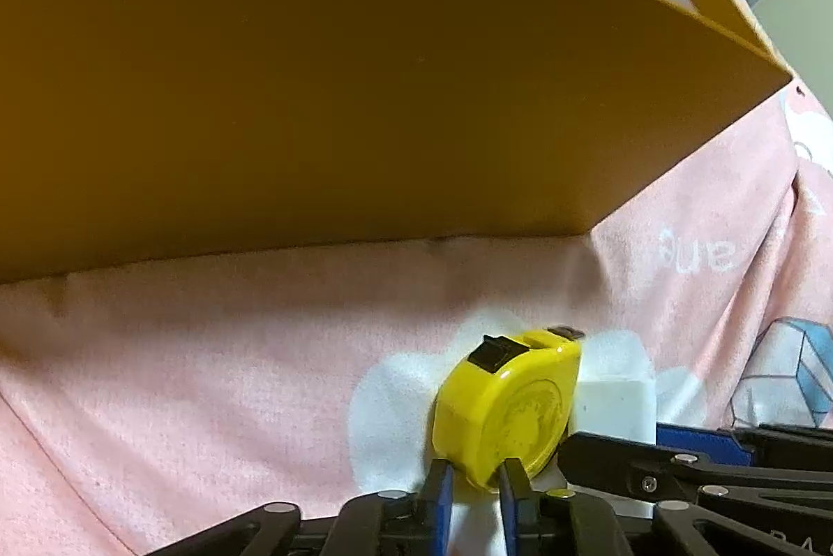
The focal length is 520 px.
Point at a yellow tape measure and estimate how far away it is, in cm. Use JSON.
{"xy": [511, 409], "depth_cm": 14.8}
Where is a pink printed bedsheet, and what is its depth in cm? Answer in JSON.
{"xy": [164, 383], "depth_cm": 13.2}
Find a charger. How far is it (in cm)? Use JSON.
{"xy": [617, 409], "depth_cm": 18.9}
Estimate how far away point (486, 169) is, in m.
0.15
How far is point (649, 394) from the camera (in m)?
0.20
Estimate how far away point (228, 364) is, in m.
0.14
